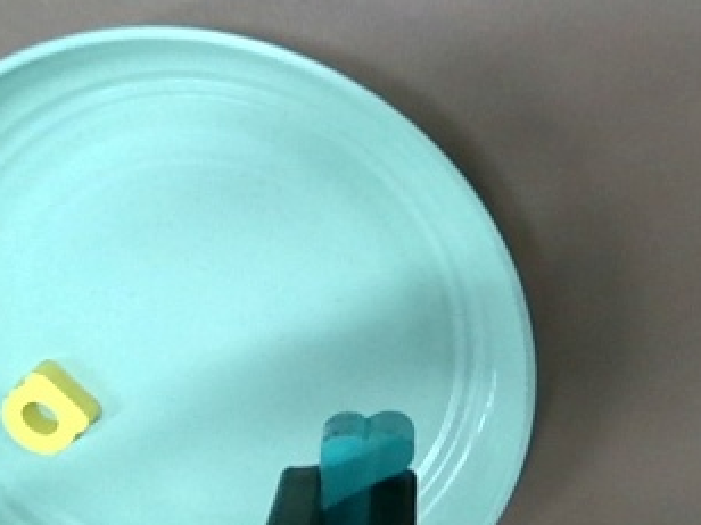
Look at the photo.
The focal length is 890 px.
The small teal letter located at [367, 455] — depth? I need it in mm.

152 mm

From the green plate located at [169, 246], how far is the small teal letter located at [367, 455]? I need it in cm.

13.1 cm

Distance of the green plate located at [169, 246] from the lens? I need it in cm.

26.4 cm

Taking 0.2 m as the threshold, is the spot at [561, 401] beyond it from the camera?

Yes

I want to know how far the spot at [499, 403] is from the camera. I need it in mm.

253 mm

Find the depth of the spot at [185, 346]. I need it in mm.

275 mm

